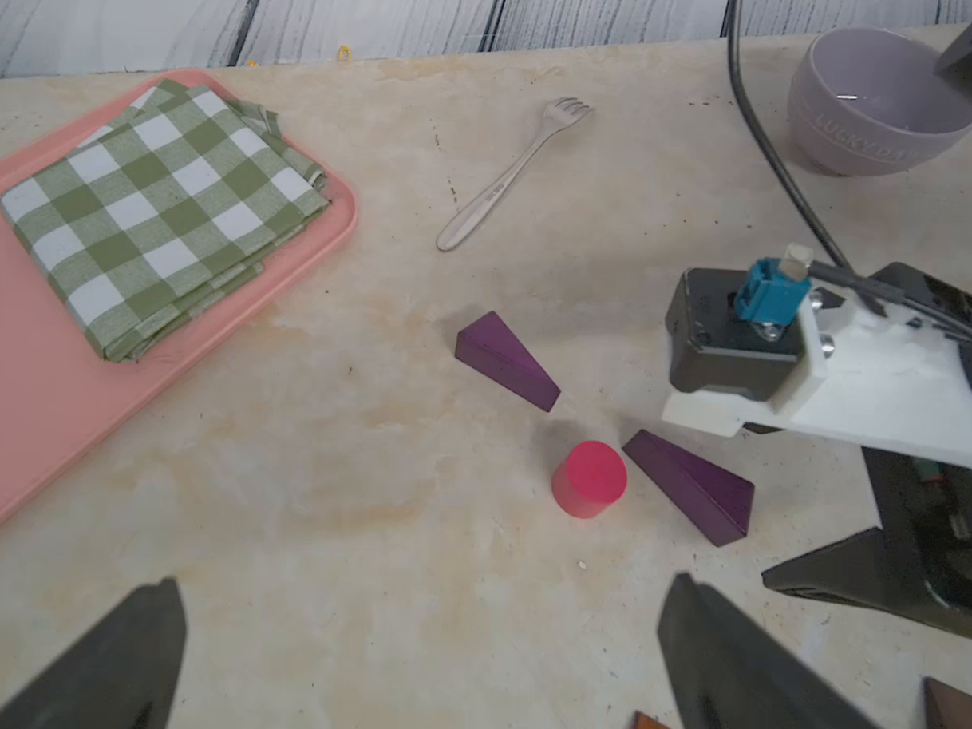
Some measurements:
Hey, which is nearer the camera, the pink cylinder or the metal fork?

pink cylinder

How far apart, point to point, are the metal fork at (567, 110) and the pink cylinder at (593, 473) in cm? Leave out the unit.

27.3

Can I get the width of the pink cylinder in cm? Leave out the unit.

3.8

